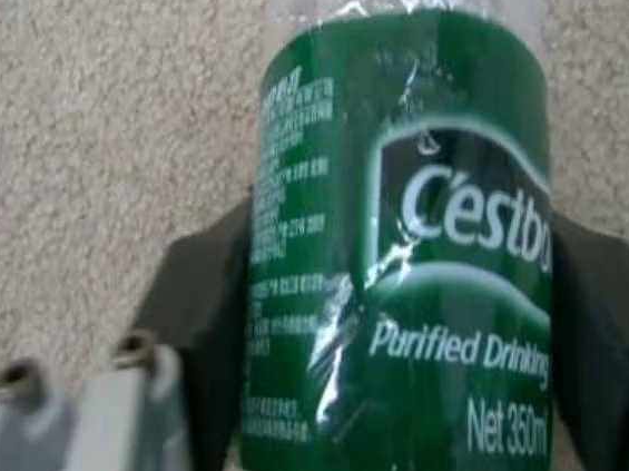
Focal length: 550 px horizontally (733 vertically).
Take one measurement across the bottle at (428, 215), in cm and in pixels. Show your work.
True size ~ 5.5 cm
Edge pixels: (252, 221), (548, 212)
Size in pixels = sqrt((548 - 252)**2 + (221 - 212)**2) = 296 px
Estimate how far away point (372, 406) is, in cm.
8.4
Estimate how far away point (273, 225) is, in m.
0.100
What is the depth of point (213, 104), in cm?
16.3
